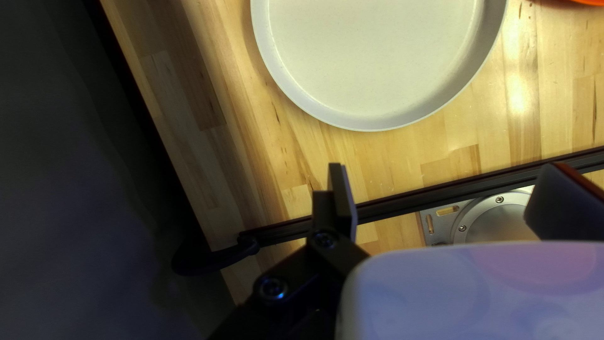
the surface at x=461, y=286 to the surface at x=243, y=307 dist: 2.2 in
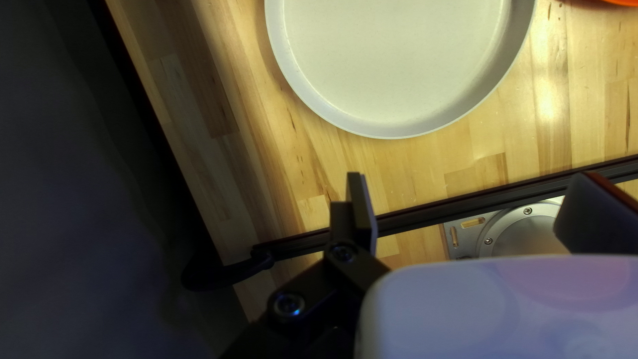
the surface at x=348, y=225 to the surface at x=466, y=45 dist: 12.2 in
